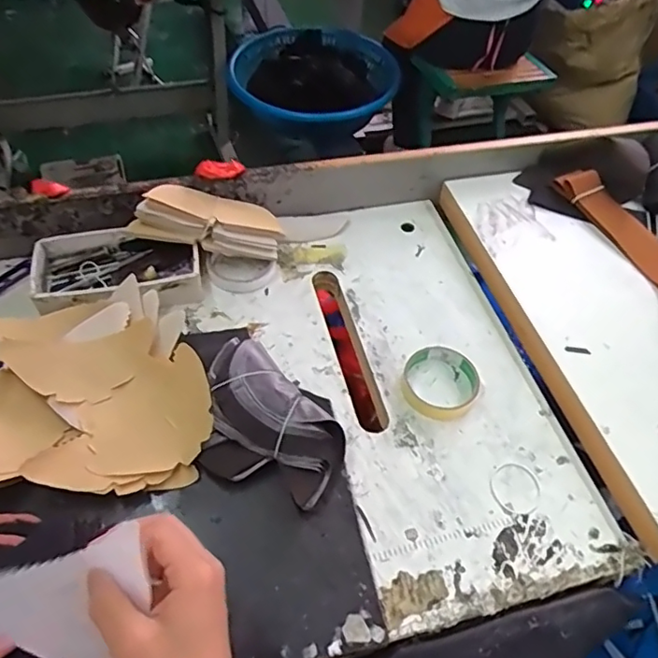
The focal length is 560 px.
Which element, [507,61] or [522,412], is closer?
[522,412]

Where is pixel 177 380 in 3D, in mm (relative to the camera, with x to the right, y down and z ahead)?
(-154, 53, 568)

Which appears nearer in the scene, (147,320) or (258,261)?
(147,320)

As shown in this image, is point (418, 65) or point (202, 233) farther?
point (418, 65)

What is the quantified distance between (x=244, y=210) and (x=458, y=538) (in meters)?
0.44

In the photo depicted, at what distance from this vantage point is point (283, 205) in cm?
77.4

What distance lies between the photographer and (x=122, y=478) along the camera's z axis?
0.51 m

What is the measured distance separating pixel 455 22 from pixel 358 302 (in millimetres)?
1123

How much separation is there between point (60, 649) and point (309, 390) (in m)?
0.34

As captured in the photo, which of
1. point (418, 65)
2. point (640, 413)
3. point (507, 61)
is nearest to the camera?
point (640, 413)

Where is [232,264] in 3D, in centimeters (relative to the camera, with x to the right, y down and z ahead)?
(-12.5, -8.4, 72.4)

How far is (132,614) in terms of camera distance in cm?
30.9

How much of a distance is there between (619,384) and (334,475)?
0.33 meters

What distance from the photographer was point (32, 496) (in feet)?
1.63

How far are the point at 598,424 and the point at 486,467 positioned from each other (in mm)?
125

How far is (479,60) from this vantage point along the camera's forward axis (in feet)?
4.97

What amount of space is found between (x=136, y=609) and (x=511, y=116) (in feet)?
7.53

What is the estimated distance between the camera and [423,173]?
0.79 metres

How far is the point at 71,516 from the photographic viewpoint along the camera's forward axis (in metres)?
0.49

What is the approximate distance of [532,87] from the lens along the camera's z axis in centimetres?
162.5

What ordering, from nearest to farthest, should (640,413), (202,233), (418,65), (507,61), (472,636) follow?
1. (472,636)
2. (640,413)
3. (202,233)
4. (507,61)
5. (418,65)

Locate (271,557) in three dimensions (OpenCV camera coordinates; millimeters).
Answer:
(-51, 203, 498)

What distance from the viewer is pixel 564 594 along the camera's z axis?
1.674ft
